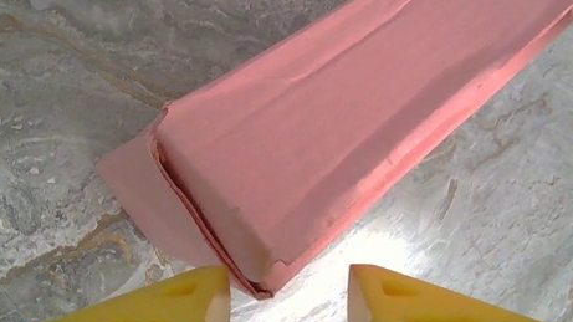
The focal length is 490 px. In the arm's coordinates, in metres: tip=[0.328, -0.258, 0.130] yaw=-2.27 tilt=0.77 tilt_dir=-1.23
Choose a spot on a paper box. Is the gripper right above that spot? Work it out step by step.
Paper box: at (251, 172)
Going straight down, the gripper lands at: (167, 249)
Error right in the image ≈ -0.007 m, after correcting for the viewing angle (in raw pixels, the point is right of the landing spot)
Error up in the image ≈ 0.023 m
Image right, in the arm's axes = (cos(yaw), sin(yaw)) = (cos(-2.27), sin(-2.27)) = (-0.644, -0.765)
Image up, in the arm's axes = (-sin(yaw), cos(yaw)) = (0.765, -0.644)
Move = error right × image right + error up × image up = -0.007 × (-0.644, -0.765) + 0.023 × (0.765, -0.644) = (0.022, -0.009) m
New position = tip + move = (0.328, -0.258) + (0.022, -0.009) = (0.350, -0.267) m
Distance to move = √(0.022² + (-0.009)²) = 0.024 m
Lined up (within 0.02 m)? 0.024 ≥ 0.02, so no
